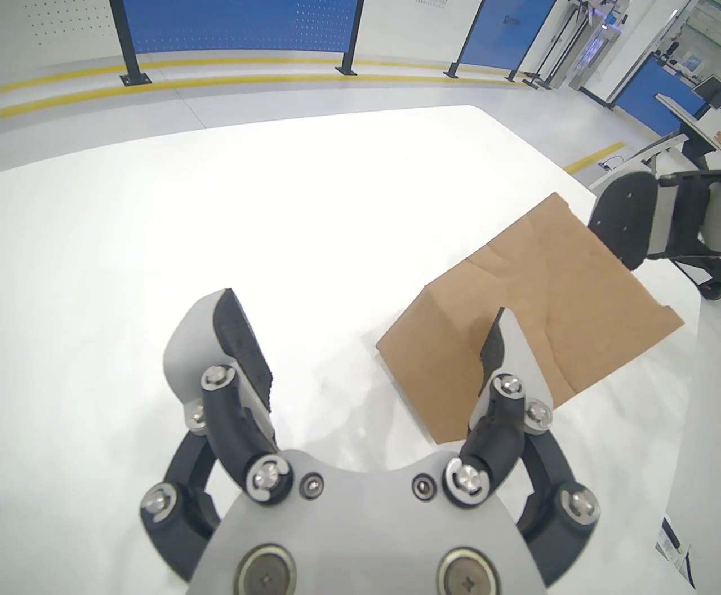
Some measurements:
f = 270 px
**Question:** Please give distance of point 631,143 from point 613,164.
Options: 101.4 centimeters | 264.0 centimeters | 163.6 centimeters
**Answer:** 163.6 centimeters

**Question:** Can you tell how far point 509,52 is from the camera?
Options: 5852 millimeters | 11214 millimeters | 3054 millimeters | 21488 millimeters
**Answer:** 3054 millimeters

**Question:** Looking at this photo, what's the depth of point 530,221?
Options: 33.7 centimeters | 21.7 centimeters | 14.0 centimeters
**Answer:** 14.0 centimeters

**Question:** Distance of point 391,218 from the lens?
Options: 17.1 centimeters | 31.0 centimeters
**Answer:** 31.0 centimeters

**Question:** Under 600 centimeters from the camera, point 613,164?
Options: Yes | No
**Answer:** Yes

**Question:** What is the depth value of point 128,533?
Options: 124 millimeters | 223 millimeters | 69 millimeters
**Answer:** 124 millimeters

